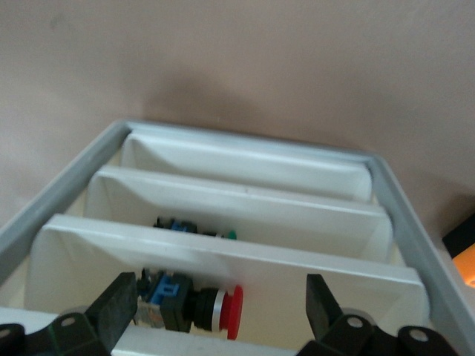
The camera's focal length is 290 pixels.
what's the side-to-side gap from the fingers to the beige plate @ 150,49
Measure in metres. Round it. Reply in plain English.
I can't tell, because I don't see any beige plate.
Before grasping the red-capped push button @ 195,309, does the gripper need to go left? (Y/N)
Y.
